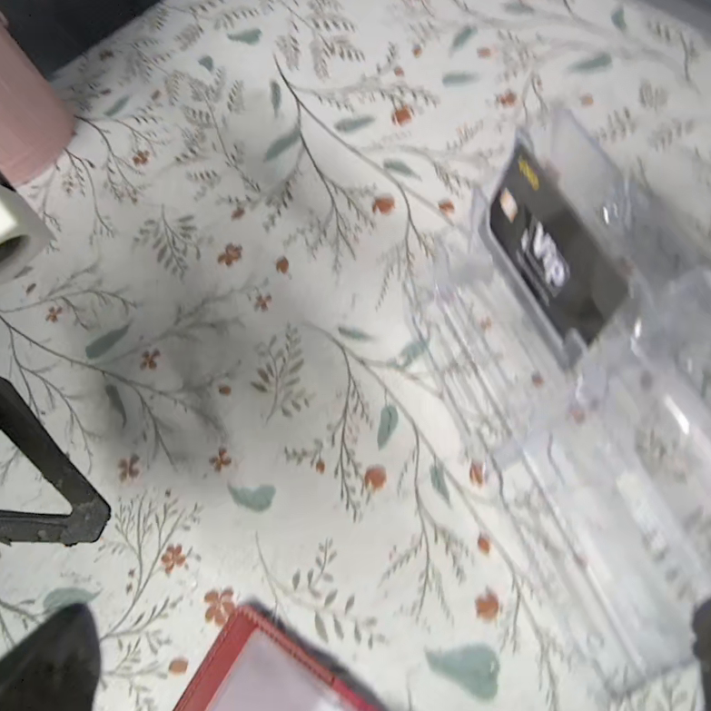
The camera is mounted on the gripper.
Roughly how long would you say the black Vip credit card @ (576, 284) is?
~0.078 m
